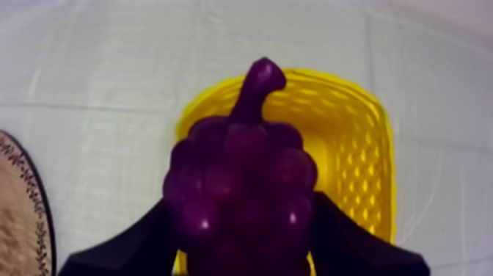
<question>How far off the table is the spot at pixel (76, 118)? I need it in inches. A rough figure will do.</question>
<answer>Approx. 0 inches.</answer>
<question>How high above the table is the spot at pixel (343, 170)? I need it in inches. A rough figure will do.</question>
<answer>Approx. 1 inch.</answer>
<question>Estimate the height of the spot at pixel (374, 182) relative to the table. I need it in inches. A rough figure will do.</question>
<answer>Approx. 3 inches.</answer>
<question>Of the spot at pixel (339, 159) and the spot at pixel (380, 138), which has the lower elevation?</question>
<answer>The spot at pixel (339, 159).</answer>
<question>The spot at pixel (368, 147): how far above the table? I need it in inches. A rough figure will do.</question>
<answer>Approx. 3 inches.</answer>
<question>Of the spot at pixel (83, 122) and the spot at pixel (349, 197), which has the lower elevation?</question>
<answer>The spot at pixel (83, 122).</answer>
